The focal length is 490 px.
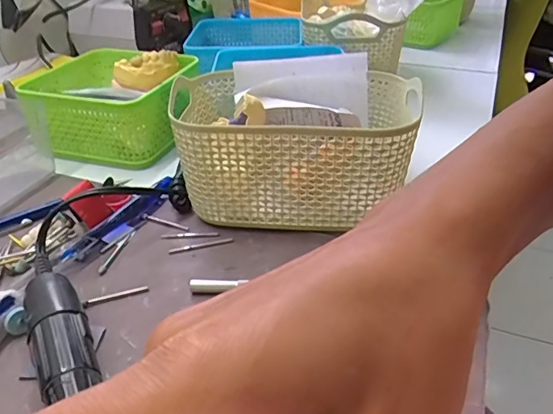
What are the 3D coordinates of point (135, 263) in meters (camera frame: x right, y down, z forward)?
(-0.093, 0.037, 0.320)

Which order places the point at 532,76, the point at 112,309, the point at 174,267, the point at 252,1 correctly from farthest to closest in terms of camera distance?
the point at 532,76 > the point at 252,1 > the point at 174,267 > the point at 112,309

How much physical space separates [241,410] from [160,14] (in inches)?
24.50

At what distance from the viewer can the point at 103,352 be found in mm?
261

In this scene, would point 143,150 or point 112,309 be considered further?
point 143,150

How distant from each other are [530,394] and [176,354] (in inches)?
44.39

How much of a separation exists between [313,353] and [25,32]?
0.701 m

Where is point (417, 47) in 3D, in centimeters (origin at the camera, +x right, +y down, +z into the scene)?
(20.3, -22.8, 69.7)

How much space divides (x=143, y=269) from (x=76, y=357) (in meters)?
0.092

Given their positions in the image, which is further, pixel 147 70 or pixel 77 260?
pixel 147 70

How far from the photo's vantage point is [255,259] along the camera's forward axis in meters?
0.322

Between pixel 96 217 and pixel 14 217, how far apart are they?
2.81 inches

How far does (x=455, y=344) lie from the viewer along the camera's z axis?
0.121 m

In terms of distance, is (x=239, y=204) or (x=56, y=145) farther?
(x=56, y=145)

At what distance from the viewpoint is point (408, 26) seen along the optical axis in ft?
2.288

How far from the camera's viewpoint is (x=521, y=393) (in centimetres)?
103.0

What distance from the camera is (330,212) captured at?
328mm

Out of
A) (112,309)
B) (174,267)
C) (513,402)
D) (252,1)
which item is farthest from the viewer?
(513,402)

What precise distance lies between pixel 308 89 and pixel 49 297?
238mm

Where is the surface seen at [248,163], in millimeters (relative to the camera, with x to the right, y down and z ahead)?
(-18, -28, 313)

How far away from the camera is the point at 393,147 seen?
29.7 centimetres

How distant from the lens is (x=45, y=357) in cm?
22.7

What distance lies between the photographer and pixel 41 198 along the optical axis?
394mm
